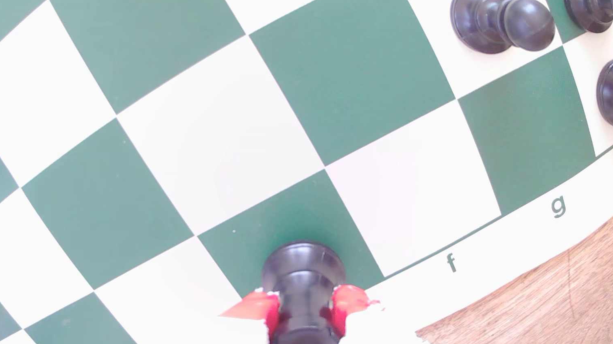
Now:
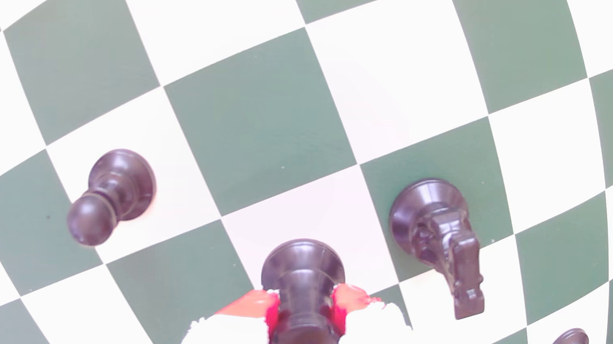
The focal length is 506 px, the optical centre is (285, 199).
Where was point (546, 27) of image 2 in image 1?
out of view
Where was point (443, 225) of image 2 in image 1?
out of view
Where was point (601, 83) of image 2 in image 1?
out of view
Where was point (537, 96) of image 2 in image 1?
out of view
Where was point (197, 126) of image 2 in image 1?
out of view
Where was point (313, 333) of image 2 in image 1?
moved
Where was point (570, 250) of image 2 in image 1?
out of view
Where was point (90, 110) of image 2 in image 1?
out of view
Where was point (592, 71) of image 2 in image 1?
out of view
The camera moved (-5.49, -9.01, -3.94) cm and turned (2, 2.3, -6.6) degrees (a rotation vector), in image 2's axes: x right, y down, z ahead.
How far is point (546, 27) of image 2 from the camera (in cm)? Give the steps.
In image 1: out of view, so can't triangulate
Depth ≈ 11.1 cm
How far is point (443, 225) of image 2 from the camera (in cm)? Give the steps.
In image 1: out of view, so can't triangulate
Depth ≈ 10.7 cm
